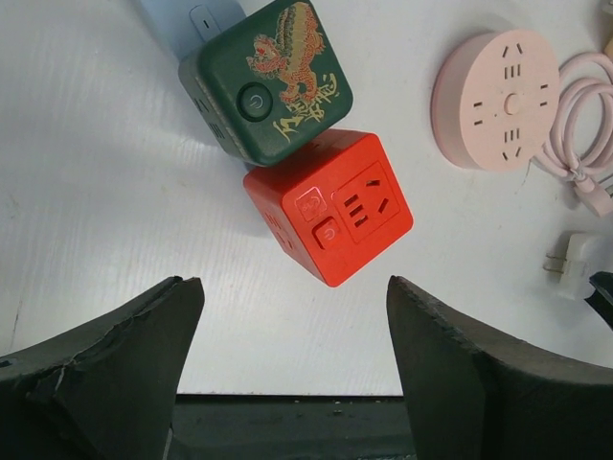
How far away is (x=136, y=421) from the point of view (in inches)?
3.85

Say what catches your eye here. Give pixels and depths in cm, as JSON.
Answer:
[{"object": "dark green cube", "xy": [265, 76], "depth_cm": 17.2}, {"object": "red cube socket", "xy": [332, 206], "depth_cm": 20.0}]

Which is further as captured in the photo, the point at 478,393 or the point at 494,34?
the point at 494,34

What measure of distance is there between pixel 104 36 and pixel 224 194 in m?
0.107

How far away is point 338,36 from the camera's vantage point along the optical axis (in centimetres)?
27.7

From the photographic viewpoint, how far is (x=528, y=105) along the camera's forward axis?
1.072 feet

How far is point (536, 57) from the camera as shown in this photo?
0.318 meters

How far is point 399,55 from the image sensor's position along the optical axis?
0.300 meters

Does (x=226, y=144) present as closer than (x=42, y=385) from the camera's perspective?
No

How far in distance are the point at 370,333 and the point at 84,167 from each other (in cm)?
24.2

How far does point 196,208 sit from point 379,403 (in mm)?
240

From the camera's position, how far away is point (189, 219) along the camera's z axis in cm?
26.5

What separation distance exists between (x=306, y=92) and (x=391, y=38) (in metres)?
0.146

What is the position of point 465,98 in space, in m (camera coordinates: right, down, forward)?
(0.108, -0.090, 0.297)

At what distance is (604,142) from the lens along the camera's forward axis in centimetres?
41.3

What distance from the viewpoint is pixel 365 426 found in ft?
1.230

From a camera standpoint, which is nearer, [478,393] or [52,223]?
[478,393]

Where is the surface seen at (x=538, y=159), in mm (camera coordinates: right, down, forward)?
(197, -60, 370)
